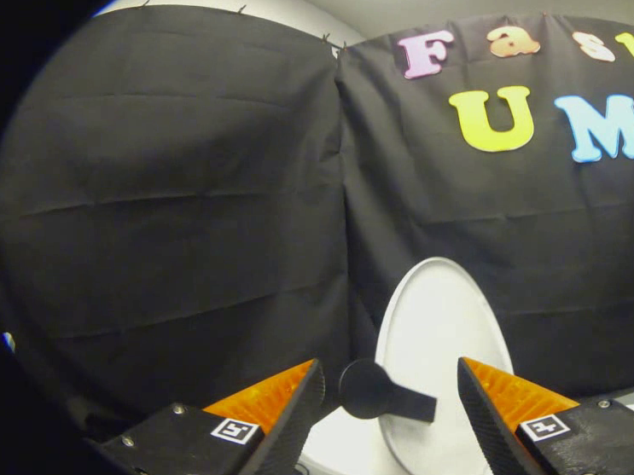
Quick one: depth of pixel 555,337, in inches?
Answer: 24.9in.
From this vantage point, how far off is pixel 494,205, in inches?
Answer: 31.1in.
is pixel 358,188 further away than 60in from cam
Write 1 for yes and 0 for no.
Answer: 0
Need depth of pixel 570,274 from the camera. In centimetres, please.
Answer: 61.4cm.
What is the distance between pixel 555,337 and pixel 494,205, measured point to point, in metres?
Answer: 0.589m.
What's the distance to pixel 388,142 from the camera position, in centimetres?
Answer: 100.9cm.
